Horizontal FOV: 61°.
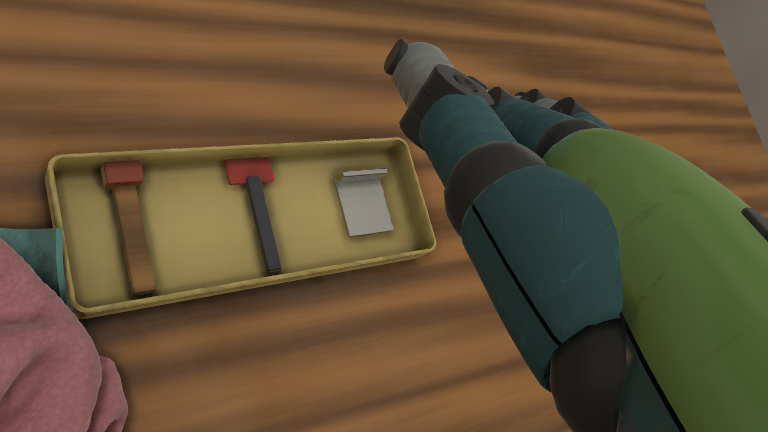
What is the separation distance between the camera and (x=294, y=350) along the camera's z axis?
511mm

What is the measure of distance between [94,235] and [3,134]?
9.3 cm

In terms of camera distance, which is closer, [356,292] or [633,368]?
[633,368]

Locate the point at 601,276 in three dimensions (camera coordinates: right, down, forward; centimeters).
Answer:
(3.3, 0.9, 9.8)

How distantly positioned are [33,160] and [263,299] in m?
0.192

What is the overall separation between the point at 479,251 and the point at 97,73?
18.32 inches

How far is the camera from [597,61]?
0.852 meters

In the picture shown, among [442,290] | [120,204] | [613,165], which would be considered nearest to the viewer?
[613,165]

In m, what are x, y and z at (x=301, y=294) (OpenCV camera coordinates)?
(-0.067, 0.064, 0.530)

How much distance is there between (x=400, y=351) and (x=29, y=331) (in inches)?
11.46

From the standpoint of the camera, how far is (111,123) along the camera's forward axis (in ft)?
1.621

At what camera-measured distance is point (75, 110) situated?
0.483 meters

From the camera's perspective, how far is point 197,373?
1.536ft

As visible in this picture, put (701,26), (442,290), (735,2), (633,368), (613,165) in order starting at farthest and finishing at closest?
(735,2)
(701,26)
(442,290)
(613,165)
(633,368)

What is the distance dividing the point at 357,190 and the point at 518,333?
480mm

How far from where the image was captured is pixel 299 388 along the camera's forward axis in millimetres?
504

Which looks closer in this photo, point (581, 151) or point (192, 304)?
point (581, 151)

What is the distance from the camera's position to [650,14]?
962mm

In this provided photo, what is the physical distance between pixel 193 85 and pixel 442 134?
44.2 cm

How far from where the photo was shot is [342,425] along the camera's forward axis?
51.2 centimetres

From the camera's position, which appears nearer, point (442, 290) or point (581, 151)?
point (581, 151)

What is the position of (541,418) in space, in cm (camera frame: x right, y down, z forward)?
(14.9, 19.1, 61.6)

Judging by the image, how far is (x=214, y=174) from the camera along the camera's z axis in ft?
1.709
